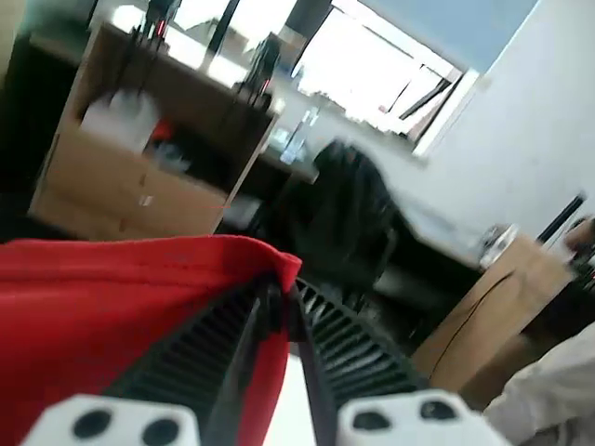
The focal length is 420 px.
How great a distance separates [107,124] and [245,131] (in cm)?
46.3

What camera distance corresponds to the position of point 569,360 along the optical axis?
55.25 inches

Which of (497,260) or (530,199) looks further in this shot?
(530,199)

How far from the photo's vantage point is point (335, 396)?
8.3cm

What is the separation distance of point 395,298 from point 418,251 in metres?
0.33

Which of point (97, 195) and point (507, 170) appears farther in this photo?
point (507, 170)

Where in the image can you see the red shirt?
[112, 308]

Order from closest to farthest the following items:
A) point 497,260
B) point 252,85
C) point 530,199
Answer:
point 252,85 → point 497,260 → point 530,199

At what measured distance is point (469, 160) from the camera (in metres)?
2.32

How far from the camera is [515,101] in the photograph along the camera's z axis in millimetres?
2208

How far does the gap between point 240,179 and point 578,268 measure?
54.76 inches

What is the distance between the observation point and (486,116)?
222.8cm

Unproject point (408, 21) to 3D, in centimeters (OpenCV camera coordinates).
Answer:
(48.2, -95.5, 199.4)

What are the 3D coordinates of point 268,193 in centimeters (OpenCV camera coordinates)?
(-20.0, -15.4, 216.7)

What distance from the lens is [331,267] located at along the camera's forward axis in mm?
1905

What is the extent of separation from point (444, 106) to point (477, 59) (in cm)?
25.9

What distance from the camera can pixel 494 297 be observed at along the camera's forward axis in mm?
1856

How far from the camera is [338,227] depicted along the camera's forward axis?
2.11m
